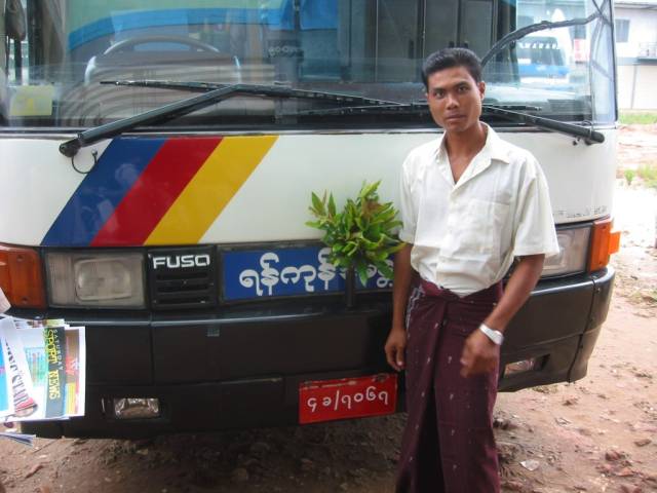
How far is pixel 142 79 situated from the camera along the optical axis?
2312 millimetres

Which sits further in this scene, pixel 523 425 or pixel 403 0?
pixel 523 425

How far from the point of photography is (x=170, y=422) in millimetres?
2400

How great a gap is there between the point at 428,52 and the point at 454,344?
1.15 meters

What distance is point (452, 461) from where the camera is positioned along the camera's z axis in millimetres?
2314

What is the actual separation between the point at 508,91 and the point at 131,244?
1570 mm

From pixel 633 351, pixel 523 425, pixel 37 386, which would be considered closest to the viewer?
pixel 37 386

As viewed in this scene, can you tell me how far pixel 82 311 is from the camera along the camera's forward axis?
2307 millimetres

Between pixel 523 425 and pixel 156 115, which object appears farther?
pixel 523 425

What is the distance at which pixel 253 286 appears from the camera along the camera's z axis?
7.77 ft

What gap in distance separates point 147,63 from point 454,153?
1.10 m

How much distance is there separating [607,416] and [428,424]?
6.00 feet

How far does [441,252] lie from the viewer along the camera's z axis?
7.11ft

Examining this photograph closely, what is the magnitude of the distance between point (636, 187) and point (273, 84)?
464 inches

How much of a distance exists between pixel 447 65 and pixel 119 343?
1.39 metres

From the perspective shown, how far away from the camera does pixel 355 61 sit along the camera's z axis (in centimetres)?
258

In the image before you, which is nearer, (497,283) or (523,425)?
(497,283)

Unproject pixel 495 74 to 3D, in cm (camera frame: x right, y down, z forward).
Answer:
(67, -69, 272)

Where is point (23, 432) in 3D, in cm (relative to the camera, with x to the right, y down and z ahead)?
(-111, 68, 248)

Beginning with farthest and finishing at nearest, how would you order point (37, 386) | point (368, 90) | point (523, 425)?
point (523, 425) → point (368, 90) → point (37, 386)

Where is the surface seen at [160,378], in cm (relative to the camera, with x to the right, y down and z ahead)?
(-57, 45, 233)

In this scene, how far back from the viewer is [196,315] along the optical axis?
91.9 inches

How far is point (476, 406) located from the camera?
225 centimetres
